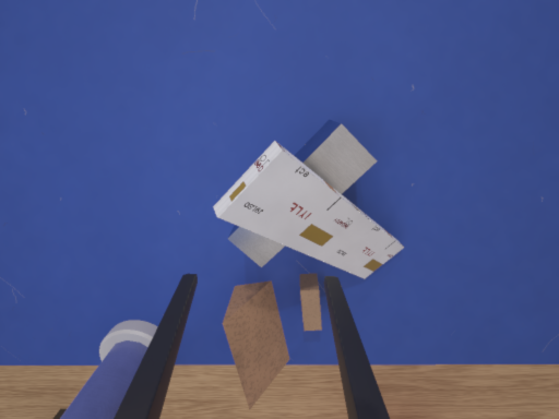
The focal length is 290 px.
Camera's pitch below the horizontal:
70 degrees
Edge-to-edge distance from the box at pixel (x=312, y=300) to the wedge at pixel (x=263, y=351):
30 mm
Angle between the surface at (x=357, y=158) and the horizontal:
0 degrees
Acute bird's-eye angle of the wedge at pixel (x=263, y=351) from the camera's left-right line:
79 degrees
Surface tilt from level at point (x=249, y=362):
55 degrees
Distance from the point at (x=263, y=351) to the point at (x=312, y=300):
92 mm
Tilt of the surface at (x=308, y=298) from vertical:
90 degrees
